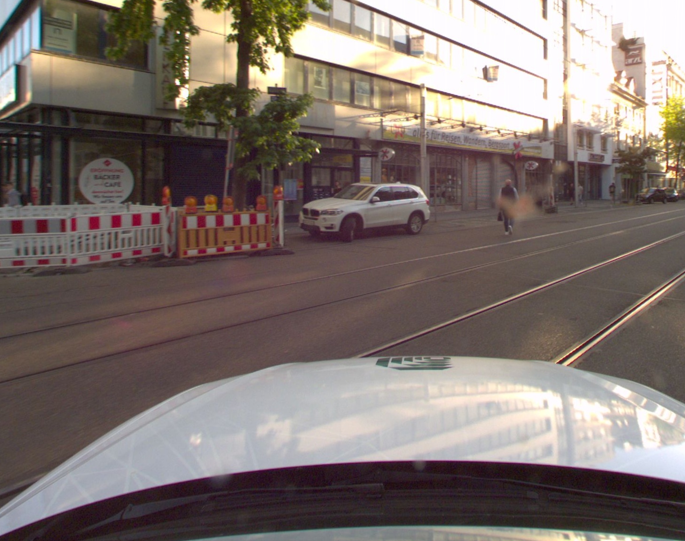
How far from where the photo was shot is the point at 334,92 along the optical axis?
63.2ft

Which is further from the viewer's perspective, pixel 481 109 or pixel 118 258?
pixel 481 109

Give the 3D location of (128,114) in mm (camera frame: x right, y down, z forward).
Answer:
(-6262, -4622, 14000)

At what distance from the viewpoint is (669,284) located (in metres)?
6.93

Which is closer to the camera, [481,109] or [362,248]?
[362,248]

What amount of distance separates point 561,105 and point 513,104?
35.9 ft

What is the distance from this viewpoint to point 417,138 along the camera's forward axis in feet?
73.2

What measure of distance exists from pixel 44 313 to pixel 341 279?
407 cm

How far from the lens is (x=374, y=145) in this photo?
21233mm

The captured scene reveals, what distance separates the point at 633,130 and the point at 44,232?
55.6m

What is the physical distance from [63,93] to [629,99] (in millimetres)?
52489

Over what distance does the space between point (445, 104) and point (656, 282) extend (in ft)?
71.3

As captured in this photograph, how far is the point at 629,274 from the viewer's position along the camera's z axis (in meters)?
7.82

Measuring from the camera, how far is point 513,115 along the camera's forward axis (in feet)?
96.3

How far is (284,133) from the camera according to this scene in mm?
11266

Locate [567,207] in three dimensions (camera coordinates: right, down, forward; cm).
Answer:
(1741, -460, 3289)

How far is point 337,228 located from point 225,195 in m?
5.56

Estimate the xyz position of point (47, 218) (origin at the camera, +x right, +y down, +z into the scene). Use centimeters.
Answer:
(-678, -131, 1177)

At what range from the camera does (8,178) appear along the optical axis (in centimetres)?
1781

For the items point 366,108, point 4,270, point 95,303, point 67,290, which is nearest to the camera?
point 95,303

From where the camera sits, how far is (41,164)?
537 inches

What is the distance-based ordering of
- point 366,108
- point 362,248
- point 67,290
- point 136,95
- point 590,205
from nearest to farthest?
point 67,290 → point 362,248 → point 136,95 → point 366,108 → point 590,205

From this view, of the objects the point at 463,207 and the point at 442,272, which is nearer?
the point at 442,272
